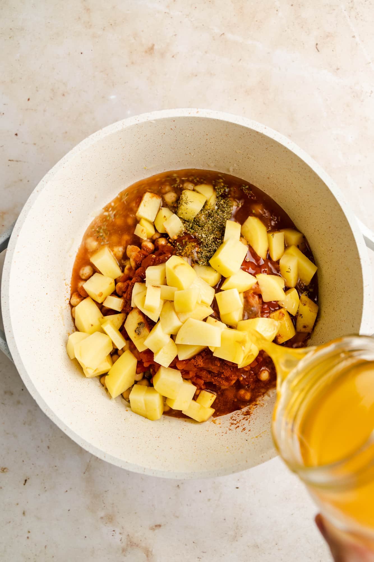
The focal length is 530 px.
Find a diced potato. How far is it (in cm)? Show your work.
Location: (121, 374)
Edge pixels: (111, 396), (131, 353)
Apparent size = √((131 − 111)² + (396 − 353)²) = 47 px
Actual size ≈ 3.2 cm
Depth = focal length × actual size / apparent size = 530 × 3.2 / 47 = 36.1 cm
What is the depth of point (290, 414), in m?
0.259
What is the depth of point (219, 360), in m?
0.342
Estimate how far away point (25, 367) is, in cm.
31.1
